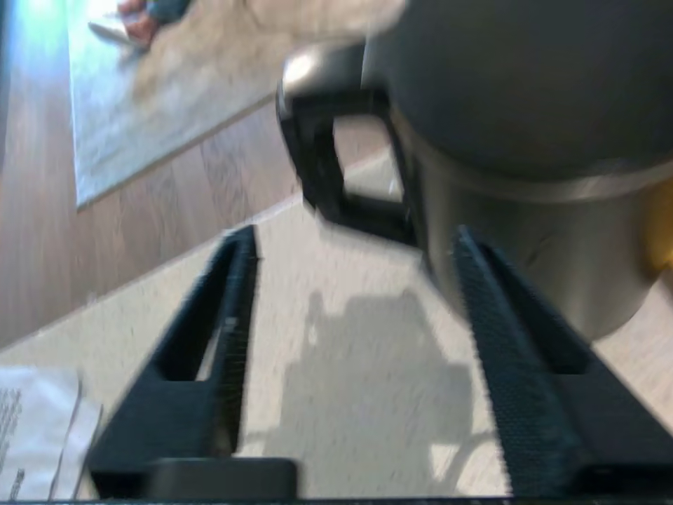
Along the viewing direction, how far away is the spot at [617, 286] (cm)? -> about 19.8 cm
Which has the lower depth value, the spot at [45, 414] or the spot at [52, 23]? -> the spot at [45, 414]
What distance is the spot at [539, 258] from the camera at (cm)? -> about 16.7 cm
